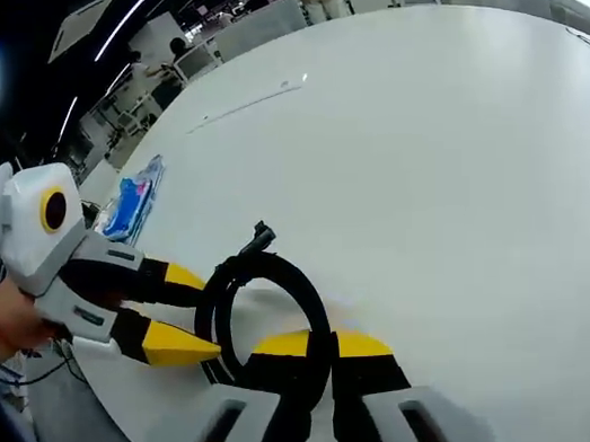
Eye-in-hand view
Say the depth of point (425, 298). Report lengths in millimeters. 125 mm
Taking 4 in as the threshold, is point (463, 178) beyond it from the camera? yep
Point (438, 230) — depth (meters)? 0.142 m
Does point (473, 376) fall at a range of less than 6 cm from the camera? nope
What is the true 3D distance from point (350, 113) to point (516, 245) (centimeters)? 22.1 cm
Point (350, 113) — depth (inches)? 10.0 in
